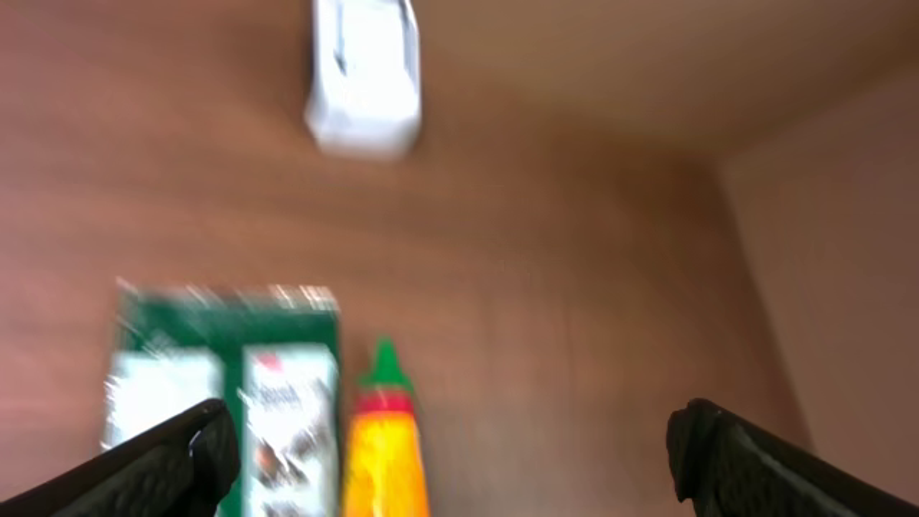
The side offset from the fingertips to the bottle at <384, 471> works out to 47 mm to the left.
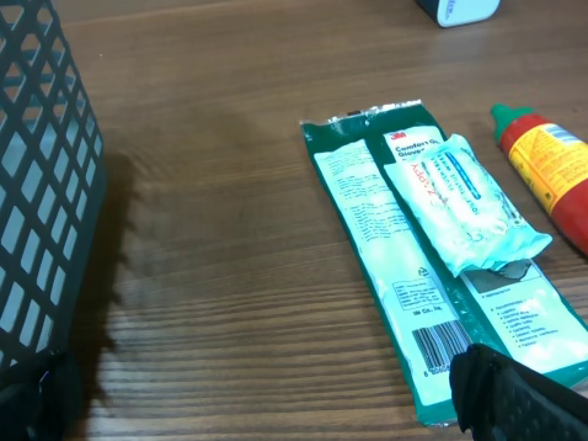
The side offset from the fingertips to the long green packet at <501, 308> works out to 164 mm to the right.
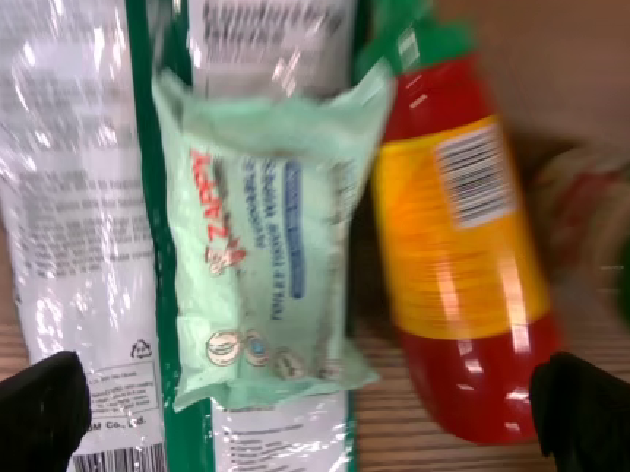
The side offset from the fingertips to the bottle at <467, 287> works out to 51 mm to the right.
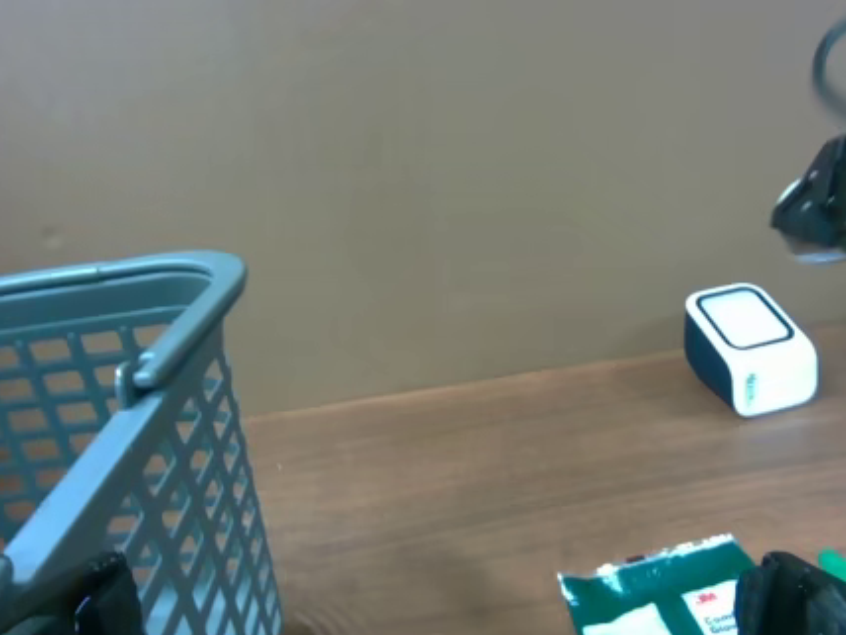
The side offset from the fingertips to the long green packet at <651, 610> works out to 136 mm to the right.
